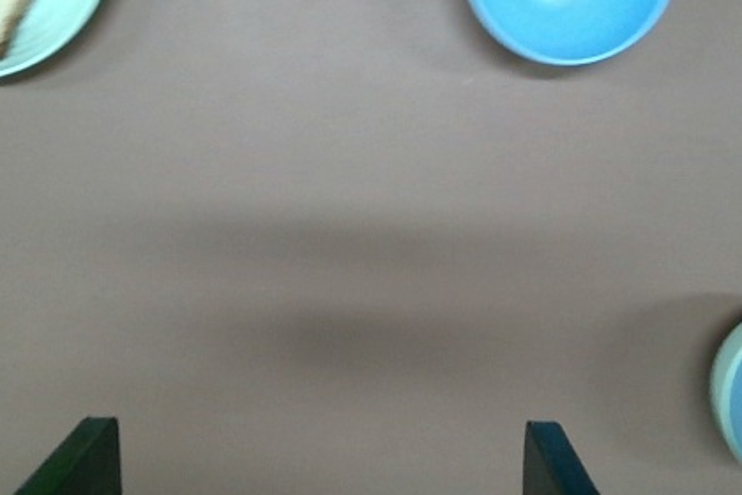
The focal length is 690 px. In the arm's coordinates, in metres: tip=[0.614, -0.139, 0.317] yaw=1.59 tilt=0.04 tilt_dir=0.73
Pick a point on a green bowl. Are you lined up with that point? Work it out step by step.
Green bowl: at (723, 379)
Going straight down, the gripper lands at: (341, 212)
Error right in the picture ≈ 0.261 m
Error up in the picture ≈ -0.117 m
Picture right, in the arm's axes = (cos(yaw), sin(yaw)) = (cos(1.59), sin(1.59)) = (-0.019, 1.000)
Picture up, in the arm's axes = (-sin(yaw), cos(yaw)) = (-1.000, -0.019)
Move = error right × picture right + error up × picture up = 0.261 × (-0.019, 1.000) + (-0.117) × (-1.000, -0.019) = (0.112, 0.263) m
New position = tip + move = (0.614, -0.139) + (0.112, 0.263) = (0.726, 0.124) m
Distance to move = √(0.112² + 0.263²) = 0.286 m
Lined up (within 0.02 m)? 0.286 ≥ 0.02, so no
